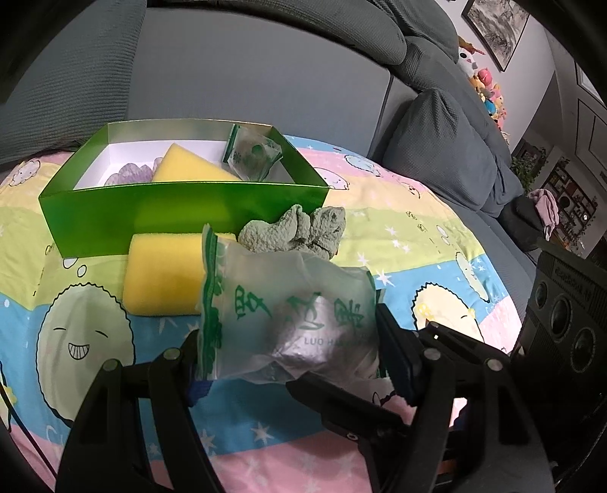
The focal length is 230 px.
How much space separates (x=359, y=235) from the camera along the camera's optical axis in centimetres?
28.2

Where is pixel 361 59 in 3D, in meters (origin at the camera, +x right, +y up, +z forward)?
(0.155, 0.517, 0.469)

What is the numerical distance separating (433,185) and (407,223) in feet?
1.18

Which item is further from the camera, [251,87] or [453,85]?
[453,85]

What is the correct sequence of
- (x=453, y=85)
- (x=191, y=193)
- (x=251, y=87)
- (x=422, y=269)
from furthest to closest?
(x=453, y=85), (x=251, y=87), (x=422, y=269), (x=191, y=193)

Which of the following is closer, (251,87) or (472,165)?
(251,87)

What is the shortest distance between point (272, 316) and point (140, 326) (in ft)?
0.40

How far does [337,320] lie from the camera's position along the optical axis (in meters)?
0.09

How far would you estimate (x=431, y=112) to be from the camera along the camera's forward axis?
490mm

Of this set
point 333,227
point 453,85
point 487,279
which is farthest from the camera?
point 453,85

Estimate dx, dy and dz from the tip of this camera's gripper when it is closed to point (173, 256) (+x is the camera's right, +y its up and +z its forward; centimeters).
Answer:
(-9.2, 2.9, 1.6)

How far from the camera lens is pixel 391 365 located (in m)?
0.08

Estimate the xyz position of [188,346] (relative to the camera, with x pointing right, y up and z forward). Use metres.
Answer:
(-0.046, -0.039, 0.078)

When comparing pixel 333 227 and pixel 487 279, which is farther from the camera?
pixel 487 279

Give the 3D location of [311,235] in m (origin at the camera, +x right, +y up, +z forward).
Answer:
(0.005, 0.011, 0.193)

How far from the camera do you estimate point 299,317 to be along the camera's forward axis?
0.08 meters

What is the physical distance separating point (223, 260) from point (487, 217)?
4.216ft

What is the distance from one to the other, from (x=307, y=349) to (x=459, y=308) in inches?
11.13

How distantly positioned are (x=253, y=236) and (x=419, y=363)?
139 mm

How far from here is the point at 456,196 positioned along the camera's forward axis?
678mm

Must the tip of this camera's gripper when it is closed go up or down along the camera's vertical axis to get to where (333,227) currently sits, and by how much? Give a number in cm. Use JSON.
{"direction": "up", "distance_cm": 5.3}

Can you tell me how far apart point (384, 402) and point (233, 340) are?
0.468 feet

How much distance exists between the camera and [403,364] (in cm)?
7.0

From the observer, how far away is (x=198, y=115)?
41.3 centimetres

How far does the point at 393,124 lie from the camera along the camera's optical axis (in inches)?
25.07

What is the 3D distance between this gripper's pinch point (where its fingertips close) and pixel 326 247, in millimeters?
88

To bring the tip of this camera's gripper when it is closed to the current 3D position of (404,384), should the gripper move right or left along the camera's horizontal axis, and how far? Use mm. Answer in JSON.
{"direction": "right", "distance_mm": 36}
